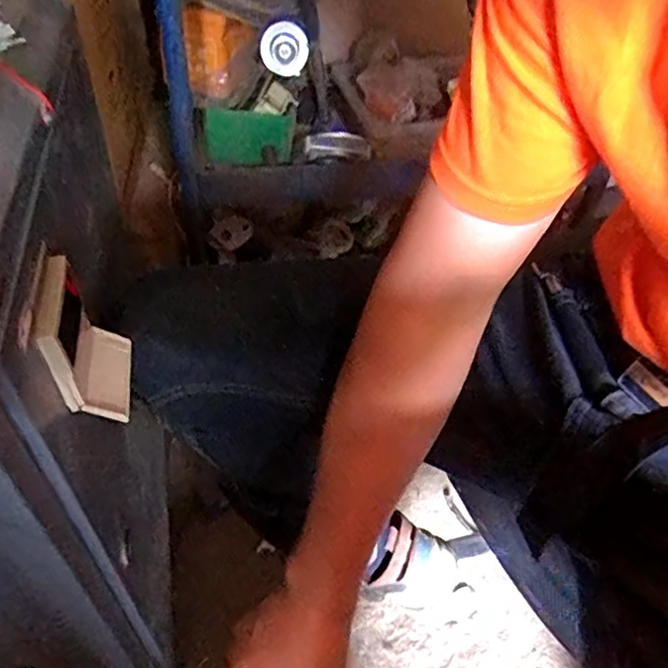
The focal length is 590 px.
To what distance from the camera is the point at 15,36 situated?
16.95 inches

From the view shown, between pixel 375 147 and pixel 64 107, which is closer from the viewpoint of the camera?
pixel 64 107

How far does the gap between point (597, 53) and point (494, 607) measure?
79.2 cm

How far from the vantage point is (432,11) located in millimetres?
836

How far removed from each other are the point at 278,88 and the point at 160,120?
25.6cm

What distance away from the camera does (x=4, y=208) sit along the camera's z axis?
0.340 m

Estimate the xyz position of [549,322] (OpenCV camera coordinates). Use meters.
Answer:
(0.141, -0.007, 0.389)

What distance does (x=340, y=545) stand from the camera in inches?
16.18

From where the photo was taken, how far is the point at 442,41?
2.852 ft

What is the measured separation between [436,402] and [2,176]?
1.008 ft

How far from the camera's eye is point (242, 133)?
73.3 centimetres

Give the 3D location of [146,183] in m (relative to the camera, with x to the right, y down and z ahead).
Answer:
(-0.261, -0.209, 0.825)

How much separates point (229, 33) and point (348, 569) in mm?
578

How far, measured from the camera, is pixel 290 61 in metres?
0.623

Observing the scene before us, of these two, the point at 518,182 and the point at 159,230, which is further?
the point at 159,230

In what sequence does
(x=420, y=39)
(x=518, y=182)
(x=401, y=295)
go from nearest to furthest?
(x=518, y=182) → (x=401, y=295) → (x=420, y=39)

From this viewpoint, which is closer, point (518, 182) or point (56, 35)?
point (518, 182)

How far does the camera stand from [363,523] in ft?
1.358

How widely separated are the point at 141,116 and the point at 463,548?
2.343ft

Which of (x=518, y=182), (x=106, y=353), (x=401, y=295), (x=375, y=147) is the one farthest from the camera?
(x=375, y=147)

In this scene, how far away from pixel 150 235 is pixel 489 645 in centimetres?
71.9

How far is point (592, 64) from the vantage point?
24.9 centimetres

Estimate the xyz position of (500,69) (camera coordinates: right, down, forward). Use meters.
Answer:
(0.080, -0.127, 0.286)
